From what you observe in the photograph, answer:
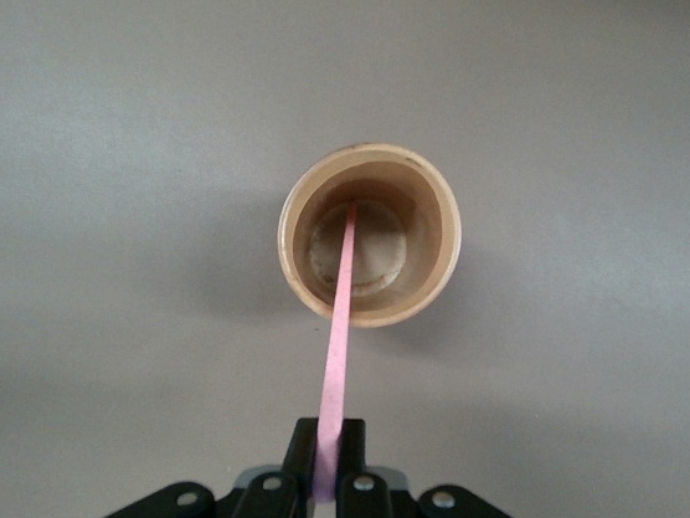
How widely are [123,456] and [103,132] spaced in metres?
0.22

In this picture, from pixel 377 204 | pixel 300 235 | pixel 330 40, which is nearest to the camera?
pixel 300 235

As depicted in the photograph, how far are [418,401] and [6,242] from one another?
0.30 metres

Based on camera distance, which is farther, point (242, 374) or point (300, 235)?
point (242, 374)

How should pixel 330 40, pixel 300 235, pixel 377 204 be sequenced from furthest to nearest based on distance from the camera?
pixel 330 40, pixel 377 204, pixel 300 235

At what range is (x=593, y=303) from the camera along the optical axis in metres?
0.34

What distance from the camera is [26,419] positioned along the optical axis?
329mm

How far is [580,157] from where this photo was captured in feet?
1.13

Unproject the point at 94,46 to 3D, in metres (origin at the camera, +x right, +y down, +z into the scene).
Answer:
(-0.171, -0.145, 0.337)

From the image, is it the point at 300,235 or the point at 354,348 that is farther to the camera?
the point at 354,348

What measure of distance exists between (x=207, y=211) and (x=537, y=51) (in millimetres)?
263

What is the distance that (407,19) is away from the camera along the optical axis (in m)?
0.34

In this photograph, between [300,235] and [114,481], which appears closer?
[300,235]

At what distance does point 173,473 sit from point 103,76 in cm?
27.7

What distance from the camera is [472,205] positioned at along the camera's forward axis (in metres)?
0.34

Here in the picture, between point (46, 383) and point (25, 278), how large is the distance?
7.2cm

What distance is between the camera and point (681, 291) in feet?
1.12

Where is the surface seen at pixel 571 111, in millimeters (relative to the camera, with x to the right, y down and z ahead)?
(165, -108, 345)

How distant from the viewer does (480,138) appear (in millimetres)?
342

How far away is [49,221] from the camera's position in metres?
0.33

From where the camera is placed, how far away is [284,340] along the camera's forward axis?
33.4cm

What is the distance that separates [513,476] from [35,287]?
35.9cm

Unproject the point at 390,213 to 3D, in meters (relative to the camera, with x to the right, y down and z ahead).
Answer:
(0.031, -0.031, 0.323)
